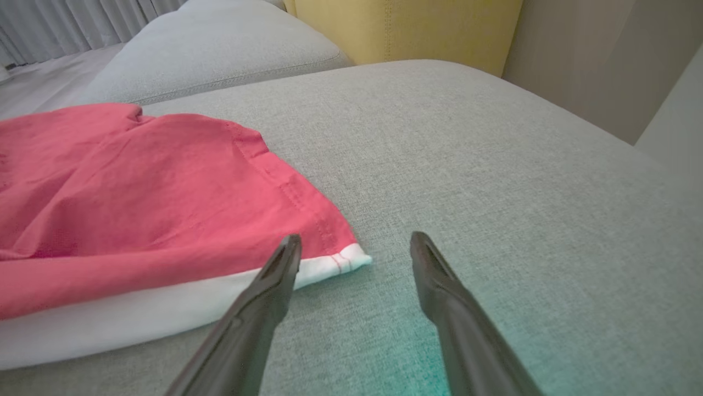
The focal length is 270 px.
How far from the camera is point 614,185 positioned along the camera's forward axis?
179 mm

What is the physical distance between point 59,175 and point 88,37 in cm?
383.5

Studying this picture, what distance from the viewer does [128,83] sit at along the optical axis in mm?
474

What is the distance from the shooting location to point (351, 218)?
0.524 feet

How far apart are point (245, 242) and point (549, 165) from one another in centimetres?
20.9

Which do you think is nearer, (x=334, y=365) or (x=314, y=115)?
(x=334, y=365)

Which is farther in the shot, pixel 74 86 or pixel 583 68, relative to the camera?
pixel 74 86

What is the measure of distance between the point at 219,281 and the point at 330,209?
6.5 centimetres

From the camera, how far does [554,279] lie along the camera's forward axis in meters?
0.132

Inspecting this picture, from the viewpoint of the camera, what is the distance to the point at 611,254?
141 mm

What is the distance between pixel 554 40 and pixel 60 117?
2.404 feet

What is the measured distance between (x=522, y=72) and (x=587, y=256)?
1.930 feet

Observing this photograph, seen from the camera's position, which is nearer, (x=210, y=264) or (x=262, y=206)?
(x=210, y=264)

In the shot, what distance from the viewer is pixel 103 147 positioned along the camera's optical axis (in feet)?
0.499

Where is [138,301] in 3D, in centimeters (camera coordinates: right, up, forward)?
(-9.0, -3.4, 11.2)

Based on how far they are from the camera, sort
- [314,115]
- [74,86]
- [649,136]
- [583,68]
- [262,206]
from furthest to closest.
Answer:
[74,86], [649,136], [583,68], [314,115], [262,206]

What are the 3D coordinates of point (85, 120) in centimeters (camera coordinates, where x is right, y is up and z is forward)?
(-23.1, 8.7, 22.5)

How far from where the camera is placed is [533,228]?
0.153 meters

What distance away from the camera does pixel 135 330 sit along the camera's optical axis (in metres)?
0.111

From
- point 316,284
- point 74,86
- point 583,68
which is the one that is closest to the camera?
point 316,284

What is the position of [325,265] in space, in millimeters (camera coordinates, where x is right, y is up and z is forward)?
(-13, -21, 128)

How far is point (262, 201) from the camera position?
157mm

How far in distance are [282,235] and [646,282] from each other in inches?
7.26
